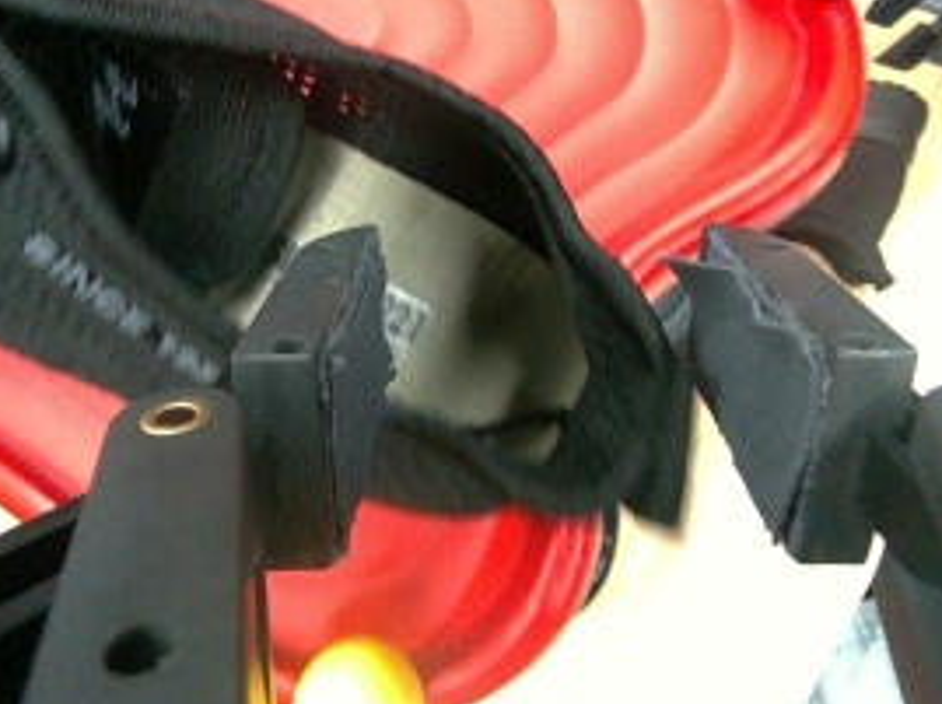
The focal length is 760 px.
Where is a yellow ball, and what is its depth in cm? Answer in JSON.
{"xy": [348, 684], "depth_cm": 17.4}
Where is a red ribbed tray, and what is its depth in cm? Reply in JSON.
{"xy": [586, 22], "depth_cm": 23.3}
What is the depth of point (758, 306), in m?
0.093
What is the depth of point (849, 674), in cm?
50.7
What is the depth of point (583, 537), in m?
0.201
